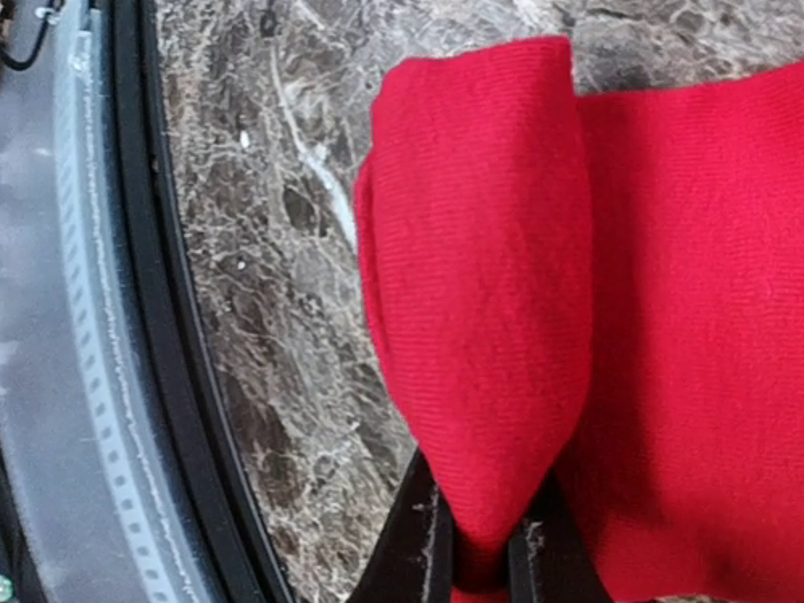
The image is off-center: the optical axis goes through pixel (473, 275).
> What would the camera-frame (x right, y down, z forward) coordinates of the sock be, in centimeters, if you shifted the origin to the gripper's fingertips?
[3.7, -2.4, -1.9]
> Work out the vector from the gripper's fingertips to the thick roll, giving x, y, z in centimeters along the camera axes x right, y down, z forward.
[0.0, -3.2, -1.5]
